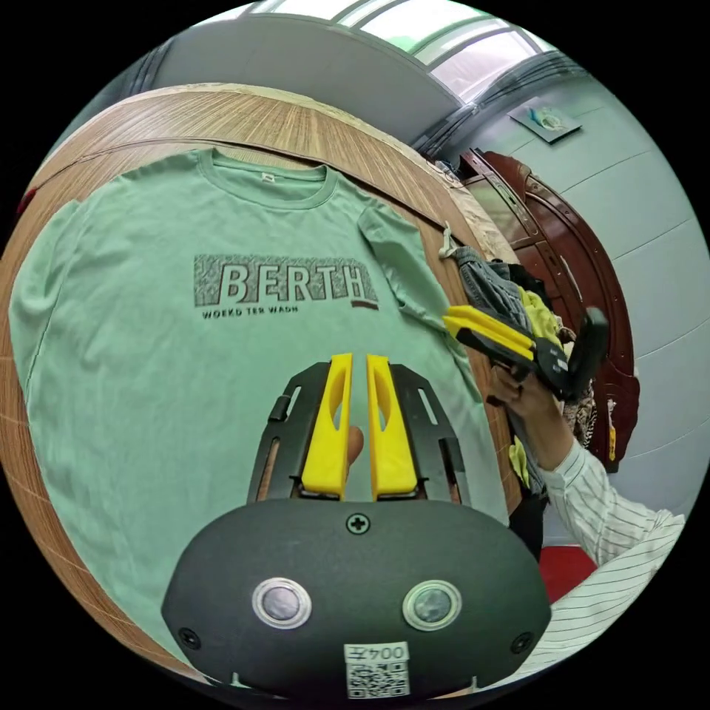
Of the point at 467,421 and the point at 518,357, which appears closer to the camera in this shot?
the point at 518,357

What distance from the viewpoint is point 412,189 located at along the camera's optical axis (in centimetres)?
53.7

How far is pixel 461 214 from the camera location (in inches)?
33.01

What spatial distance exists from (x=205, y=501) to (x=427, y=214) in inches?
29.20

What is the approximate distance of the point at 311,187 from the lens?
11.26 inches

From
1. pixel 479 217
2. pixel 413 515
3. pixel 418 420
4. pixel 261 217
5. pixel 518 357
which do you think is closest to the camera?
pixel 413 515

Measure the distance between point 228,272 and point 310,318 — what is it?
0.336ft

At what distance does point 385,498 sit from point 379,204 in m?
0.48

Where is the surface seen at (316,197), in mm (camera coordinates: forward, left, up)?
(284, 70, 275)

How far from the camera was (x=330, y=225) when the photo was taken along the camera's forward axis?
0.922 ft

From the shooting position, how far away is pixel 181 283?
0.15m

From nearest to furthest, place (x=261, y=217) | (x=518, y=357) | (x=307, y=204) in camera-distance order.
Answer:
1. (x=518, y=357)
2. (x=261, y=217)
3. (x=307, y=204)

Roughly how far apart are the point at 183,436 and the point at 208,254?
0.18 m

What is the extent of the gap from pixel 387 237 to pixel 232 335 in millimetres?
289

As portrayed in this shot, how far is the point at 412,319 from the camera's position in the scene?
1.048 feet

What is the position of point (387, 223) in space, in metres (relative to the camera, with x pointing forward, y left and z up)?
(0.363, -0.061, 0.276)

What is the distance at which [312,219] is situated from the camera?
0.872 feet

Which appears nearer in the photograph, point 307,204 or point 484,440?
point 307,204

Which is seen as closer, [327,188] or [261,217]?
[261,217]

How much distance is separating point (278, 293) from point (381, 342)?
0.451 ft

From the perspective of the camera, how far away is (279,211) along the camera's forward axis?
0.778 ft

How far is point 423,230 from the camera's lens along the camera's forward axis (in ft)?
1.52

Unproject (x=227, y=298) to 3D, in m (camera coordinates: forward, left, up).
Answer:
(0.175, 0.127, 0.062)
